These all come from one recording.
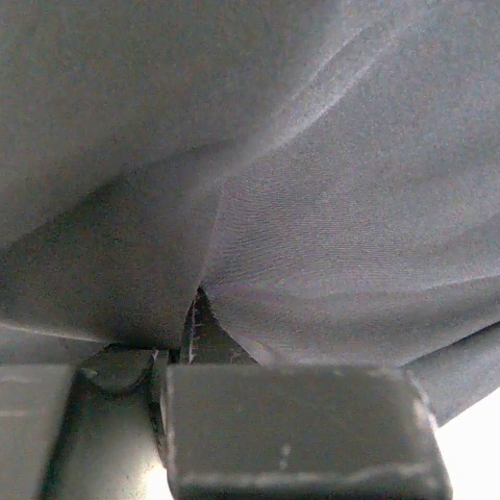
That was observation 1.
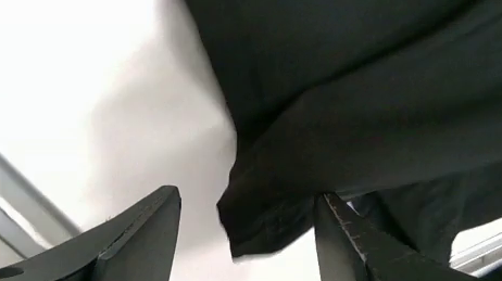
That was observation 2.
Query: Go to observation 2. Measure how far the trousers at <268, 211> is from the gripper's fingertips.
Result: Roughly 0.8 inches.
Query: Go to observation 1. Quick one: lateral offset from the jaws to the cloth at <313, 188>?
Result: Something like 1.4 inches to the right.
